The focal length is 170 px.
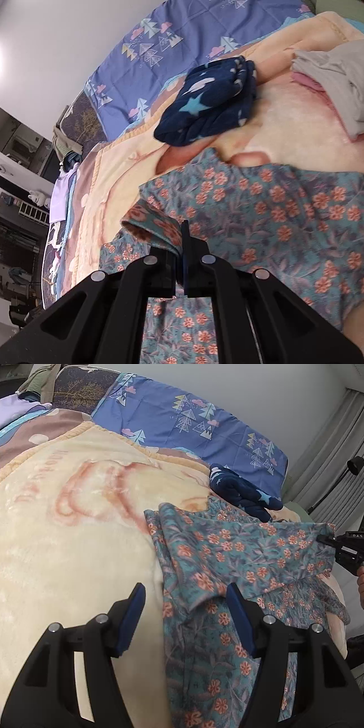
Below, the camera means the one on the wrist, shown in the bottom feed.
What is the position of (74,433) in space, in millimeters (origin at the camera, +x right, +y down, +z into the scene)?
(-360, -365, 391)

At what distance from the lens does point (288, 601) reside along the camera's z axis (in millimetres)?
288

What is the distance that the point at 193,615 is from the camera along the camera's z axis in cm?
16.6

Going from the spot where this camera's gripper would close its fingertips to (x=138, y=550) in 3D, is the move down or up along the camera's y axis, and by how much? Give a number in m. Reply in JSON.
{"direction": "up", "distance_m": 0.026}

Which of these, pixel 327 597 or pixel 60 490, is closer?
pixel 60 490

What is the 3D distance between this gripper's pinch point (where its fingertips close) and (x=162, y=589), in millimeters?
57

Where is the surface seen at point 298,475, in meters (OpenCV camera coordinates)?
(1.199, -0.720, 1.363)

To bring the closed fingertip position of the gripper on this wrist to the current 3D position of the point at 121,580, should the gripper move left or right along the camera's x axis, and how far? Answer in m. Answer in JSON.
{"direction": "left", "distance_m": 0.063}

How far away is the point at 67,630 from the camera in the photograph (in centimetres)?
6.4

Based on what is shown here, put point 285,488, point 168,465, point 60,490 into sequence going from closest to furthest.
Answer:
point 60,490 < point 168,465 < point 285,488

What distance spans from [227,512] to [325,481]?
1.48 meters

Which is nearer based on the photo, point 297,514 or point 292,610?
point 292,610

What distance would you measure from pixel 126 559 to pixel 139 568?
0.02 m

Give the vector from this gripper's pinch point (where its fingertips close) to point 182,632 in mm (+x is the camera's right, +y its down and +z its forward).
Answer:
(-2, 50, 16)

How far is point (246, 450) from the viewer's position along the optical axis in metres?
1.06

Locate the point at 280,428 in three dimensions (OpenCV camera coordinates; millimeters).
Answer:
(883, -1061, 1091)

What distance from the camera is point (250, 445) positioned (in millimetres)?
1053

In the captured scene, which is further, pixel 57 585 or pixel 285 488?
pixel 285 488

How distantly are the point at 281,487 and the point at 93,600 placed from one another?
5.032 ft

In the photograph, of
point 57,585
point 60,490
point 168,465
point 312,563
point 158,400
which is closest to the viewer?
point 57,585

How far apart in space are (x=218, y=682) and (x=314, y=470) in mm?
1852

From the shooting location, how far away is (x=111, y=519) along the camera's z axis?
0.684 ft

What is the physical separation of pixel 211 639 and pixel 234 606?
8.8 cm

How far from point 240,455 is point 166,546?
115.5 cm

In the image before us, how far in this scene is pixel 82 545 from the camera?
16.3cm

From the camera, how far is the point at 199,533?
252 millimetres

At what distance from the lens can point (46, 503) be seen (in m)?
0.17
